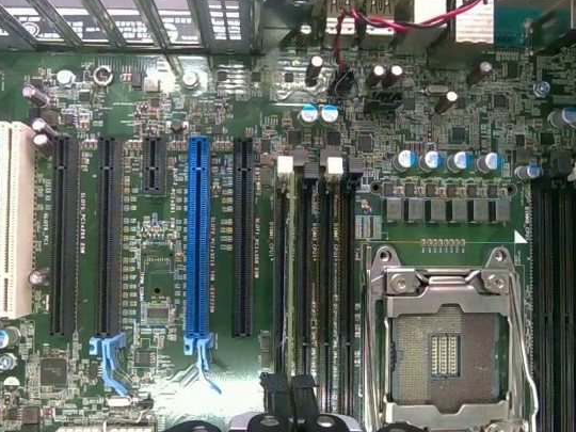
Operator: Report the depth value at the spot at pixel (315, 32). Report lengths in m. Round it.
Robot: It's roughly 0.20 m from the lens.
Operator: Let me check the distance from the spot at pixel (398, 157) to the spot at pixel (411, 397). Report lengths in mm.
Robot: About 112 mm apart.
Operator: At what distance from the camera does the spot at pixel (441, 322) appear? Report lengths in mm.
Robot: Maybe 198 mm.
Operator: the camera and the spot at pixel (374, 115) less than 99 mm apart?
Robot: no
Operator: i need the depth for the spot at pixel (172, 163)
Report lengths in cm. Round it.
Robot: Approximately 20 cm.
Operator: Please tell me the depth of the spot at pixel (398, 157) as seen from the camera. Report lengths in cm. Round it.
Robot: I'd say 20 cm.
